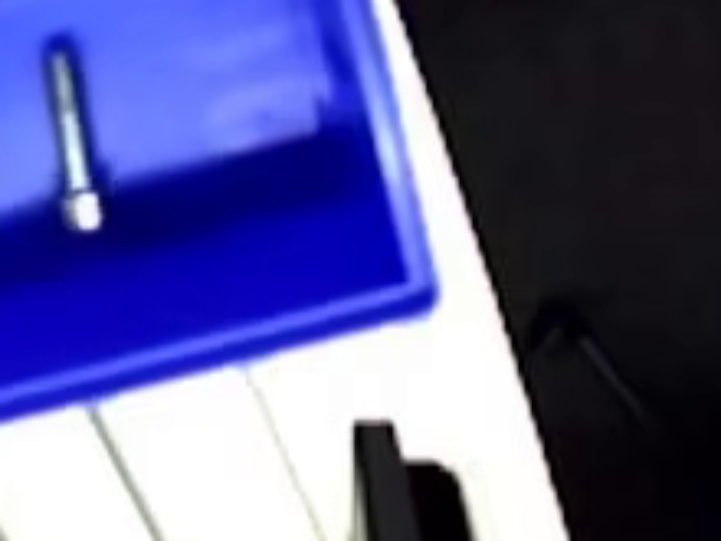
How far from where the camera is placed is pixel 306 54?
0.345m

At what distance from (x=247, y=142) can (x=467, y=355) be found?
9.6 cm

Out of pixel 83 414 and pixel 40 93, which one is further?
pixel 83 414

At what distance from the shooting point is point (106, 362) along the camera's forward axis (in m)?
0.298

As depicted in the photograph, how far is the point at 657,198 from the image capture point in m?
1.390

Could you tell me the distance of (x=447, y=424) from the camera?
39.3 centimetres

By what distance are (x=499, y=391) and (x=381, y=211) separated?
94mm

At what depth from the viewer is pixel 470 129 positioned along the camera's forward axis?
1327 mm

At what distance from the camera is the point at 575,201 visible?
1376 mm

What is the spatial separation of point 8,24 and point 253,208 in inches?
3.41

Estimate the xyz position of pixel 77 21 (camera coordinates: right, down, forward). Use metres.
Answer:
(-0.076, -0.068, 0.331)

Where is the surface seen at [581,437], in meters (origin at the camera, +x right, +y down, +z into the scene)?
(0.266, 0.199, 1.488)

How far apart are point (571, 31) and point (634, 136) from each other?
0.141m

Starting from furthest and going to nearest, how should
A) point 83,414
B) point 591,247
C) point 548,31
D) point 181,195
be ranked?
1. point 591,247
2. point 548,31
3. point 83,414
4. point 181,195

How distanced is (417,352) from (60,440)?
11.4 centimetres

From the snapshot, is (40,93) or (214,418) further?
(214,418)

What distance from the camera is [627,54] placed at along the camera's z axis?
132.3cm

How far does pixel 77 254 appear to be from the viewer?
13.92 inches

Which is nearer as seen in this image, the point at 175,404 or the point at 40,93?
the point at 40,93

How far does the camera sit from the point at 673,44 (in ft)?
4.355

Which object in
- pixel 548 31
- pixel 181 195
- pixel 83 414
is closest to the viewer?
pixel 181 195

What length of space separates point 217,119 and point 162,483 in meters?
0.120

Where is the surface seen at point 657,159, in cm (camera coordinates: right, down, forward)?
(33.1, -12.4, 137.4)
